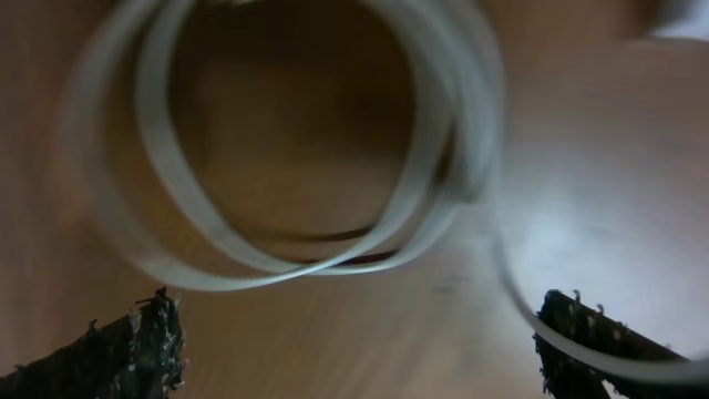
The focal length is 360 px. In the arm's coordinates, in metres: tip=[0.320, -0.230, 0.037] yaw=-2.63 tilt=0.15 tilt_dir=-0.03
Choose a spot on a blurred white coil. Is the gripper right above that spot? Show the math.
Blurred white coil: pixel (197, 275)
Going straight down, the gripper lands at: (367, 247)
Error right in the image ≈ -0.073 m
Error up in the image ≈ -0.020 m
Image right, in the arm's axes = (cos(yaw), sin(yaw)) = (cos(-2.63), sin(-2.63)) = (-0.872, -0.490)
Image up, in the arm's axes = (-sin(yaw), cos(yaw)) = (0.490, -0.872)
Move = error right × image right + error up × image up = -0.073 × (-0.872, -0.490) + (-0.020) × (0.490, -0.872) = (0.054, 0.053) m
Target = tip + move = (0.320, -0.230) + (0.054, 0.053) = (0.374, -0.177) m
Distance to move = √(0.054² + 0.053²) = 0.076 m
Lined up (within 0.02 m)? 0.076 ≥ 0.02, so no
